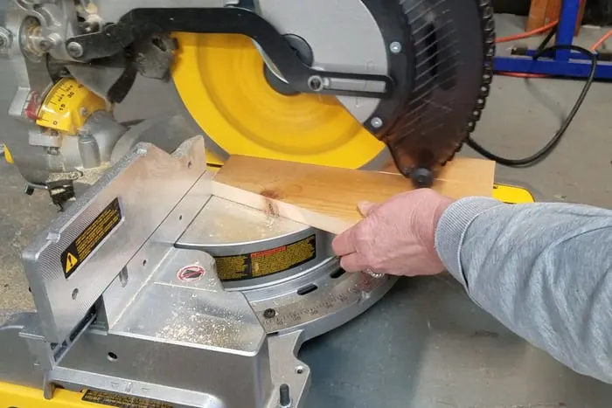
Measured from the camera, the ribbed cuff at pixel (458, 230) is 1.029 m away.
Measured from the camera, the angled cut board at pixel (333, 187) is 1.324 m away.
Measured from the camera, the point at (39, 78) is 1.256 m away.
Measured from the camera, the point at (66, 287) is 1.031 m away.
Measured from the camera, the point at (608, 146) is 1.764 m away.
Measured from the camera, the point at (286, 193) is 1.310 m away.
